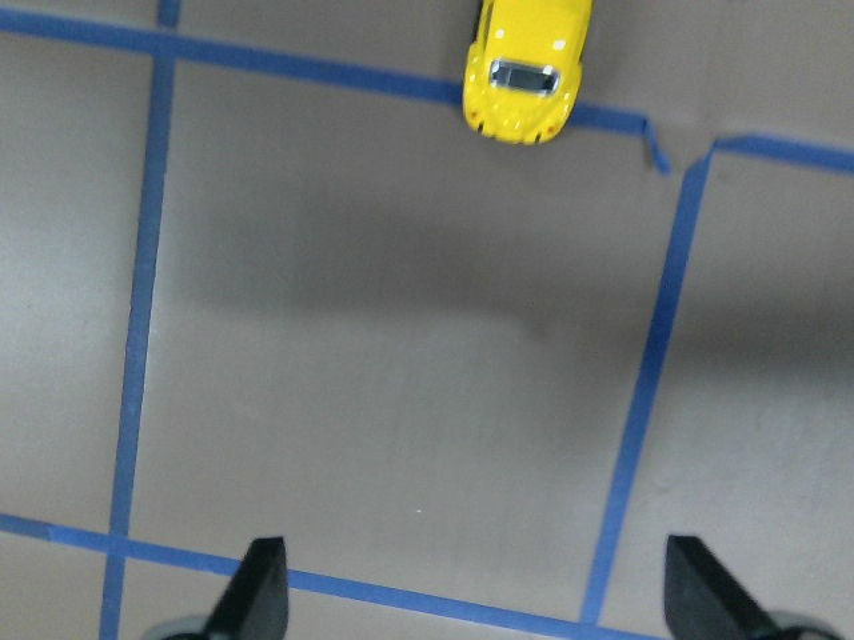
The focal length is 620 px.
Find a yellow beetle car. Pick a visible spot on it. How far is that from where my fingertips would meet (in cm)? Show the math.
Where the fingertips would meet: pixel (478, 543), depth ≈ 16.0 cm
Yellow beetle car: pixel (523, 70), depth ≈ 24.7 cm
Ahead = object depth - fingertip depth = 24.7 - 16.0 = 8.7 cm
Right of the fingertips ≈ 2.5 cm
Down from the fingertips ≈ -15.9 cm
Straight-line distance = √(ahead² + right² + down²) = √(8.7² + 2.5² + (-15.9)²) = 18.3 cm
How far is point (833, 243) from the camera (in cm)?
27.7
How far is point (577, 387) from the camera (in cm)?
29.4
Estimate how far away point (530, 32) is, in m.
0.244
